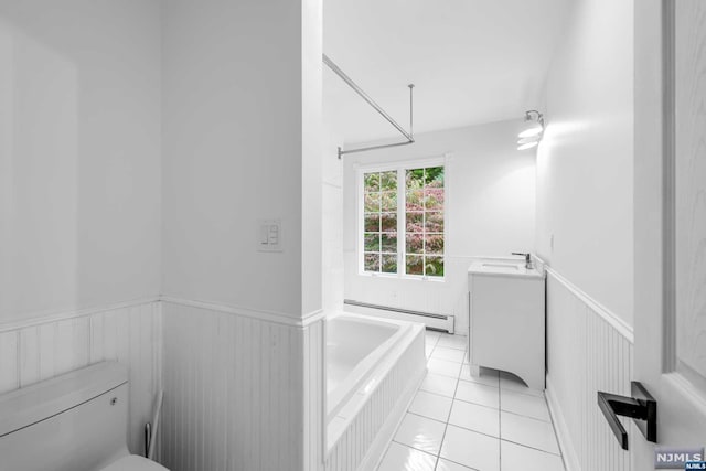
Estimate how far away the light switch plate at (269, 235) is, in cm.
111.3
